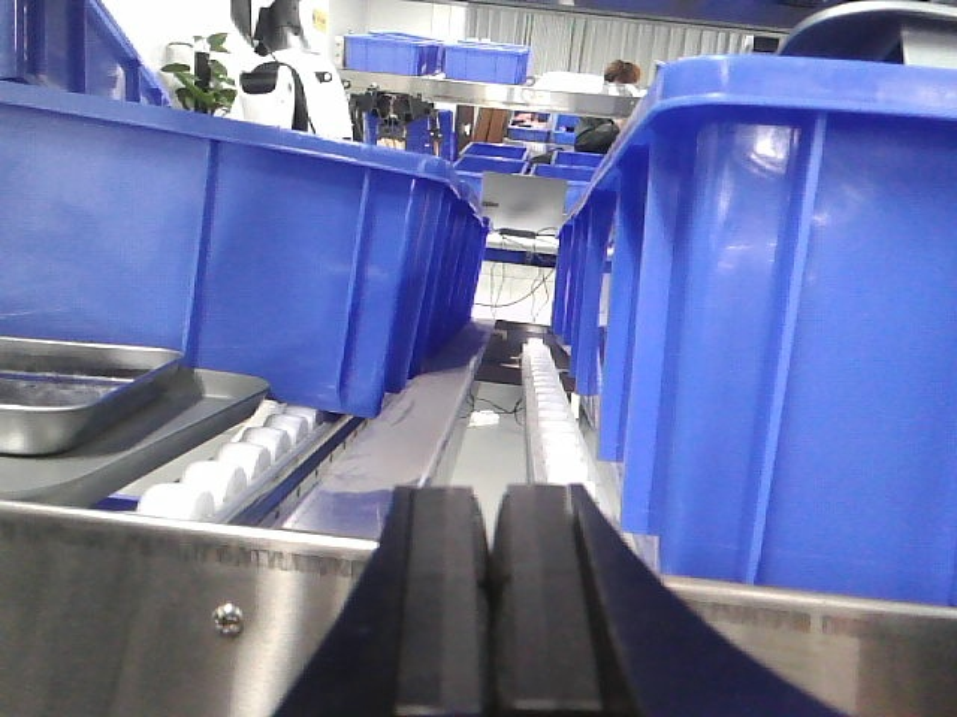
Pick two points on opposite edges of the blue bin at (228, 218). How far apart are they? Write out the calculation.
True size ≈ 15.7 cm
Edge pixels: (202, 366), (246, 125)
Size in pixels = √((246 − 202)² + (366 − 125)²) = 245 px
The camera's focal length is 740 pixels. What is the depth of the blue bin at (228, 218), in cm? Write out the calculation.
Distance = focal length × true size ÷ size in pixels = 740 × 15.7 ÷ 245 = 47.4 cm
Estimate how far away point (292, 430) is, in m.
0.447
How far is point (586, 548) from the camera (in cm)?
9.3
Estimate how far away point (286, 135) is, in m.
0.442
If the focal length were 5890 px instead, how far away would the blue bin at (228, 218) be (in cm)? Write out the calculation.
Distance = focal length × true size ÷ size in pixels = 5890 × 15.7 ÷ 245 = 377.4 cm
